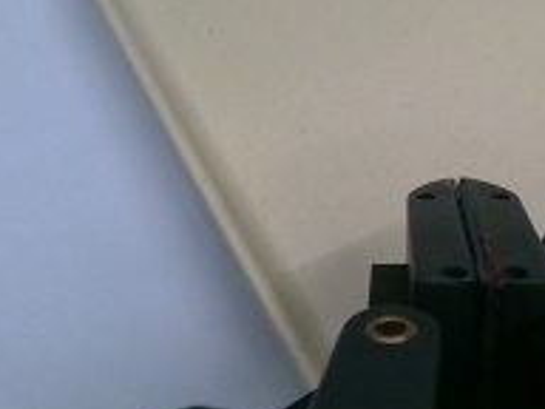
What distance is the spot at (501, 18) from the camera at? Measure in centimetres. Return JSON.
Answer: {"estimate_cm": 16.1}
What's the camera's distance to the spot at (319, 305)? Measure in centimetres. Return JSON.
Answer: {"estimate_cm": 12.3}
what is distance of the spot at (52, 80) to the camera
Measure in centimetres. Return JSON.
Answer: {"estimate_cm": 16.2}
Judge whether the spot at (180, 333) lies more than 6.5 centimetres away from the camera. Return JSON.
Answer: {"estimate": true}
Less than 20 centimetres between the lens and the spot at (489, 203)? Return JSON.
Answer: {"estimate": true}
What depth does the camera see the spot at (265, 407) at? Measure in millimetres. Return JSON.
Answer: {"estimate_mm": 116}
